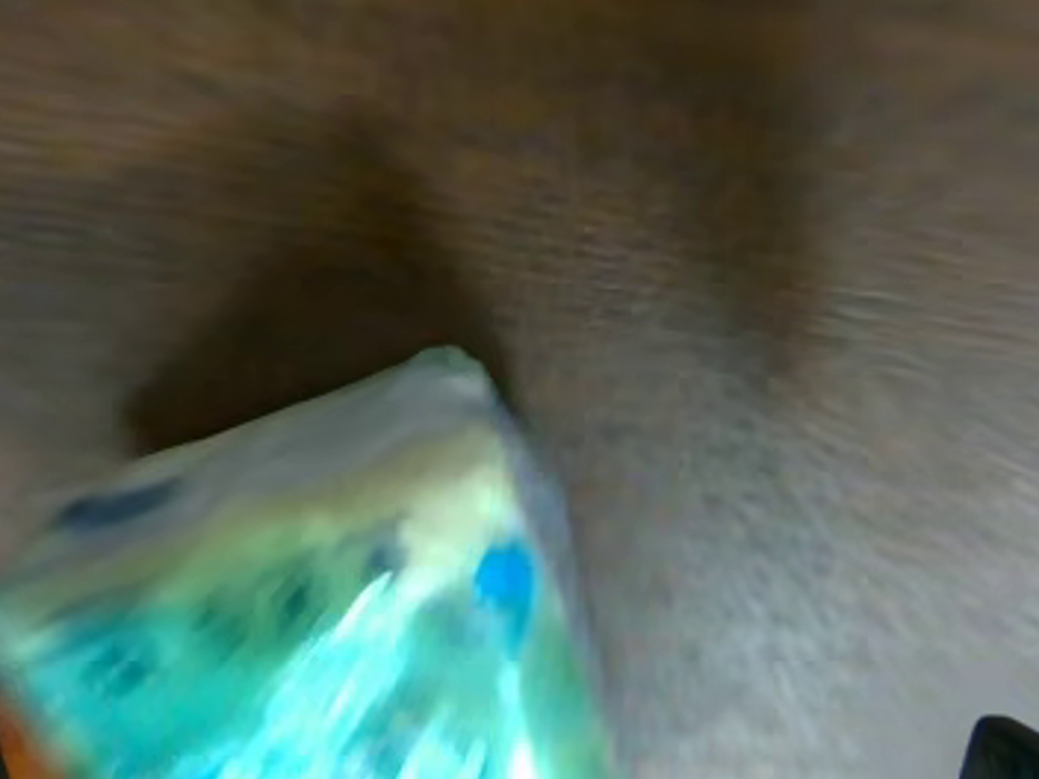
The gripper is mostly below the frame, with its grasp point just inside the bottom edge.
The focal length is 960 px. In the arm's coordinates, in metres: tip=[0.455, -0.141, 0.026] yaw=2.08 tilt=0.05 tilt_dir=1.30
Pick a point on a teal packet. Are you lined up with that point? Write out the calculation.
Teal packet: at (275, 644)
Where the gripper would land: (481, 777)
Error right in the image ≈ -0.019 m
Error up in the image ≈ 0.020 m
Image right, in the arm's axes = (cos(yaw), sin(yaw)) = (cos(2.08), sin(2.08)) = (-0.487, 0.873)
Image up, in the arm's axes = (-sin(yaw), cos(yaw)) = (-0.873, -0.487)
Move = error right × image right + error up × image up = -0.019 × (-0.487, 0.873) + 0.020 × (-0.873, -0.487) = (-0.008, -0.026) m
Goal = tip + move = (0.455, -0.141) + (-0.008, -0.026) = (0.447, -0.167) m
Distance to move = √((-0.008)² + (-0.026)²) = 0.027 m
Lined up (within 0.02 m)? 0.027 ≥ 0.02, so no
